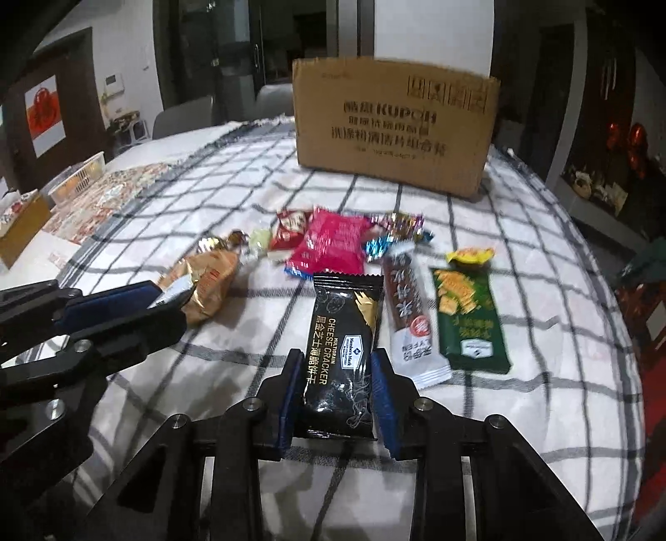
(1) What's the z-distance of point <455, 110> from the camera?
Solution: 19.4 cm.
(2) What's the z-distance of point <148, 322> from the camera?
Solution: 7.7 cm.
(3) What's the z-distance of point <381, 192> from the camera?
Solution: 27.6 cm.
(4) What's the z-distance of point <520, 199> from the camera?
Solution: 29.0 cm.
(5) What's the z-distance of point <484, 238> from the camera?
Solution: 22.1 cm.
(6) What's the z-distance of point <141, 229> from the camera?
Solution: 24.9 cm.
